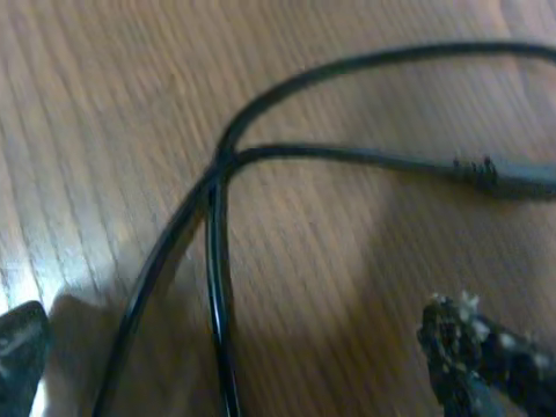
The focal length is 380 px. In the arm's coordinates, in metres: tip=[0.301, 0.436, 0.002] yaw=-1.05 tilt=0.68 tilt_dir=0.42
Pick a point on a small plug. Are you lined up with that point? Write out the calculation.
Small plug: at (506, 180)
Going straight down, the gripper lands at: (224, 342)
Gap right in the picture ≈ 0.086 m
Gap up in the picture ≈ 0.047 m
Picture right, in the arm's axes = (cos(yaw), sin(yaw)) = (cos(-1.05), sin(-1.05)) = (0.498, -0.867)
Picture up, in the arm's axes = (-sin(yaw), cos(yaw)) = (0.867, 0.498)
Move = gap right × picture right + gap up × picture up = 0.086 × (0.498, -0.867) + 0.047 × (0.867, 0.498) = (0.084, -0.051) m
Goal = tip + move = (0.301, 0.436) + (0.084, -0.051) = (0.385, 0.385) m
Distance to move = √(0.084² + (-0.051)²) = 0.098 m
Lined up (within 0.02 m)? 0.098 ≥ 0.02, so no
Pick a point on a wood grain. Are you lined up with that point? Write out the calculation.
Wood grain: at (49, 105)
Going straight down, the gripper lands at: (224, 342)
Gap right in the picture ≈ -0.053 m
Gap up in the picture ≈ 0.067 m
Picture right, in the arm's axes = (cos(yaw), sin(yaw)) = (cos(-1.05), sin(-1.05)) = (0.498, -0.867)
Picture up, in the arm's axes = (-sin(yaw), cos(yaw)) = (0.867, 0.498)
Move = gap right × picture right + gap up × picture up = -0.053 × (0.498, -0.867) + 0.067 × (0.867, 0.498) = (0.032, 0.079) m
Goal = tip + move = (0.301, 0.436) + (0.032, 0.079) = (0.333, 0.515) m
Distance to move = √(0.032² + 0.079²) = 0.085 m
Lined up (within 0.02 m)? 0.085 ≥ 0.02, so no
